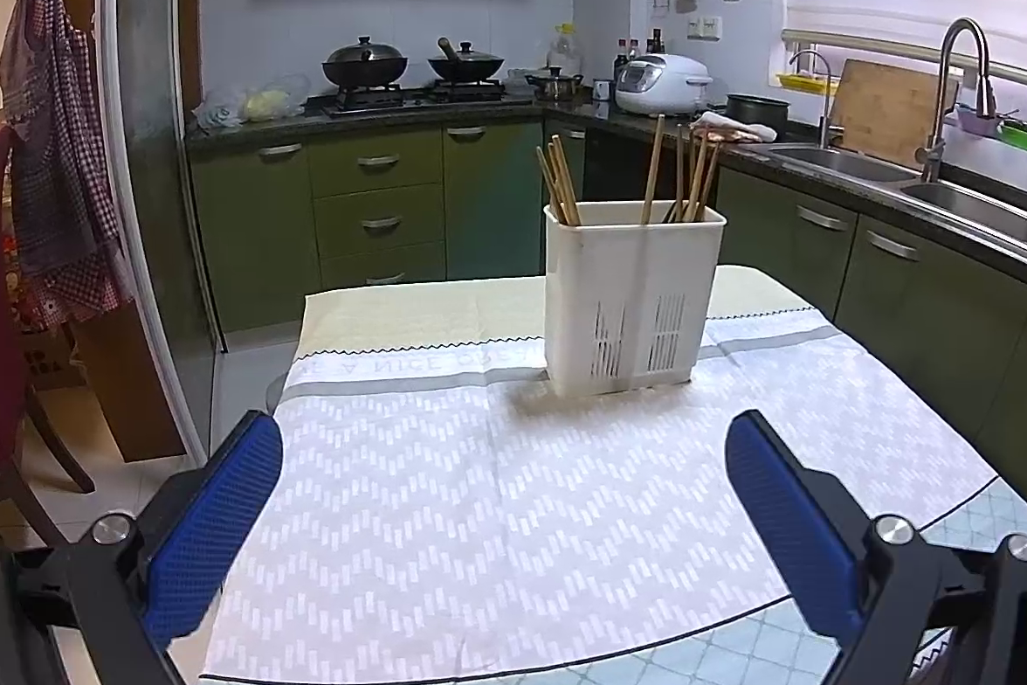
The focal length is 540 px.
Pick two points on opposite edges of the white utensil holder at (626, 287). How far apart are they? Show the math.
Actual size ≈ 16.6 cm
Edges: (634, 201), (635, 387)
Apparent size = √((635 − 634)² + (387 − 201)²) = 186 px
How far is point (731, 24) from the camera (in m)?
1.73
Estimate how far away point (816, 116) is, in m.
1.50
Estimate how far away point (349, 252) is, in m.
1.88
